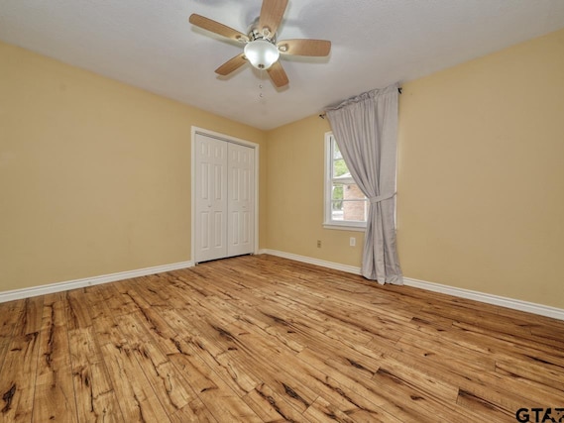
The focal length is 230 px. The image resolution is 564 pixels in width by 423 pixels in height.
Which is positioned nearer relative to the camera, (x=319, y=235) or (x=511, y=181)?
(x=511, y=181)

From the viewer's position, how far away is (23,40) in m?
2.12

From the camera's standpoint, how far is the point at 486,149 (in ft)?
7.53

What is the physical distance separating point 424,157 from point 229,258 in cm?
333

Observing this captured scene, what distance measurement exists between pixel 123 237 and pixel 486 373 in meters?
3.65

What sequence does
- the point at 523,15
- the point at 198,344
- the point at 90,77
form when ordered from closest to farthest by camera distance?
1. the point at 198,344
2. the point at 523,15
3. the point at 90,77

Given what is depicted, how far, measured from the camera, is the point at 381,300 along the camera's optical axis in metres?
2.36

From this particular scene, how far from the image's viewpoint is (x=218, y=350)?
1.50m

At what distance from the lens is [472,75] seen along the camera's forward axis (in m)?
2.37

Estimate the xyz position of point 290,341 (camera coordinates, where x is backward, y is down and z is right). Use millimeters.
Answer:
(-1620, 930, 62)

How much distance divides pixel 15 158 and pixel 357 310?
3.65 m

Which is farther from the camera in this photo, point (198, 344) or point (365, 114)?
point (365, 114)

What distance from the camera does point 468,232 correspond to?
241 cm

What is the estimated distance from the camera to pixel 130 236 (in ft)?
9.68

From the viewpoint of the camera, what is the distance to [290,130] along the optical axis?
4.14 m

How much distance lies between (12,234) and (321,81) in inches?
146

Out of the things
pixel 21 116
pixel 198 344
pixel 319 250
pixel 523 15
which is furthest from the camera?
pixel 319 250

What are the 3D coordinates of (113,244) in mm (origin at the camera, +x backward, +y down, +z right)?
(-2810, 413, -2129)

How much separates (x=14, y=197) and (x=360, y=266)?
13.2 feet

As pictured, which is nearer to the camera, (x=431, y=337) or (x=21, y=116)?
(x=431, y=337)

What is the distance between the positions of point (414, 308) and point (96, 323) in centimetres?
279

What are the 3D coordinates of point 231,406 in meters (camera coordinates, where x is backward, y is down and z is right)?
(-1.08, 0.94, -0.24)

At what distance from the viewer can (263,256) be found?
436 cm
